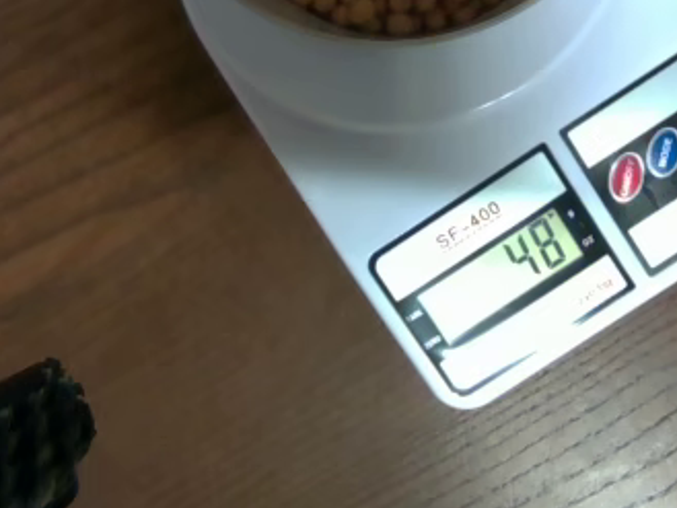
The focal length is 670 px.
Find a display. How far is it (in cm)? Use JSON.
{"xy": [538, 251], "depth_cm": 21.2}
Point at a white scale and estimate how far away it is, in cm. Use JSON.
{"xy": [523, 210], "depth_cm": 21.1}
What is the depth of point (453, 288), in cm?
21.2
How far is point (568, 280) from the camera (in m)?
0.21
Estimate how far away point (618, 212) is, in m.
0.21
